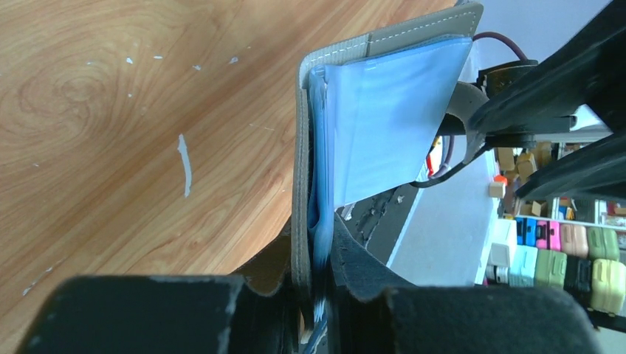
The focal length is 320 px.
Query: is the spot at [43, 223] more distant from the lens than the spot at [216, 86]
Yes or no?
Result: no
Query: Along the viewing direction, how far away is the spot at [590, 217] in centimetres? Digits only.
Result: 352.7
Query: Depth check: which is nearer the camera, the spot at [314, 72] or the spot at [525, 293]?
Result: spot at [525, 293]
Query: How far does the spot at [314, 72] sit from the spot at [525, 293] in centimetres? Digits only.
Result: 9.1
